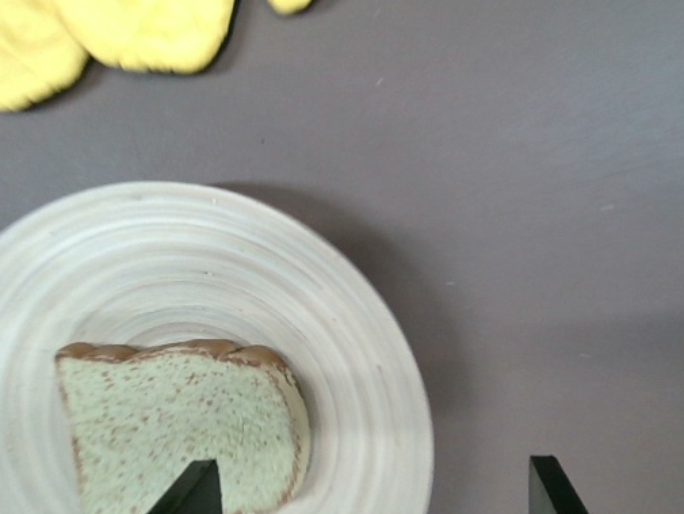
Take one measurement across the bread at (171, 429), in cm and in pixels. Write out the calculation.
Real span ≈ 13.8 cm
Opposite edges: (72, 437), (308, 419)
Span in the image = √((308 − 72)² + (437 − 419)²) = 237 px
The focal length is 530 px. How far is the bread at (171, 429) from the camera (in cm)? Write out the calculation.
Distance from the camera = focal length × real span / span in the image = 530 × 13.8 / 237 = 30.9 cm
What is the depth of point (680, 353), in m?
0.318
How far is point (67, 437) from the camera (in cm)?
32.3
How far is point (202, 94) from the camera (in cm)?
31.5
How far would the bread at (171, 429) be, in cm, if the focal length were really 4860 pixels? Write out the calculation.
Distance from the camera = focal length × real span / span in the image = 4860 × 13.8 / 237 = 283.0 cm
